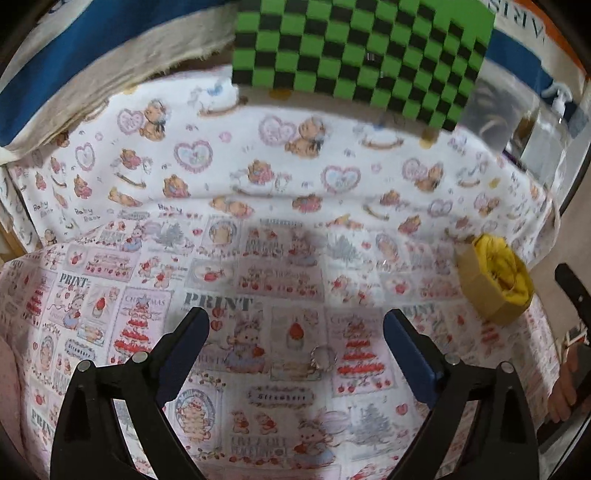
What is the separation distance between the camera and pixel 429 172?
0.19 meters

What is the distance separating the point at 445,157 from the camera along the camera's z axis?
0.17 m

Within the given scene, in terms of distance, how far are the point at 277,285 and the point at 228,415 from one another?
109mm

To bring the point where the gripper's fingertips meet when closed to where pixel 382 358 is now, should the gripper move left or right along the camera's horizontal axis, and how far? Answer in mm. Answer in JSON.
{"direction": "right", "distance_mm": 70}

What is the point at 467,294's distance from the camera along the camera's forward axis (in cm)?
20.8

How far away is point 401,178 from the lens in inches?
7.70

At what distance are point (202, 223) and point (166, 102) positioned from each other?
4.98 inches

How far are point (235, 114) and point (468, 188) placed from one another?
0.26 meters

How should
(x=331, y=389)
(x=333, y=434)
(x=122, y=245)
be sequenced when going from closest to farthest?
(x=333, y=434), (x=331, y=389), (x=122, y=245)

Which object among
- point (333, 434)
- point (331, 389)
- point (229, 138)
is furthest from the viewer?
point (229, 138)

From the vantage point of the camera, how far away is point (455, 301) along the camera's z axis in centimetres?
20.1

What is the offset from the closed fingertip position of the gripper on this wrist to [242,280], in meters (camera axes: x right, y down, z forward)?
(-0.042, -0.007, 0.050)

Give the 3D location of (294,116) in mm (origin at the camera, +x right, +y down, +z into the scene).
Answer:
(1, -98, 152)

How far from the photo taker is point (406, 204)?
0.728 ft

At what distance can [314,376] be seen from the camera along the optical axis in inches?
5.53

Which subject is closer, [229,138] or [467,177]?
[229,138]

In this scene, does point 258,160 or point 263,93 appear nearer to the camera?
point 263,93

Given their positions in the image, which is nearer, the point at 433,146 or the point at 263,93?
the point at 263,93

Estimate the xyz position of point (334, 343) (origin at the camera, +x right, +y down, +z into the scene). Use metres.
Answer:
(0.030, 0.074, 0.160)

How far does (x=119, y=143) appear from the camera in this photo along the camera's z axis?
14.7 cm

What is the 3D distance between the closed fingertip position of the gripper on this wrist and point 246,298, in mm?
55

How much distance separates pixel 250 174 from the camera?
0.19 metres

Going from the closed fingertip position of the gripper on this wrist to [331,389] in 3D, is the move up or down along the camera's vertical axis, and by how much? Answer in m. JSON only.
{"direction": "down", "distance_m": 0.066}

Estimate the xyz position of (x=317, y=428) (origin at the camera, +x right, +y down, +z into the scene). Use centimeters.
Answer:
(1.5, 12.0, 11.4)

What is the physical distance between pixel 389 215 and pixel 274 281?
15.0 centimetres

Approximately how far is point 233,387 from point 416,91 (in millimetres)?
238

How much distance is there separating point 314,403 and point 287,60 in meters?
0.22
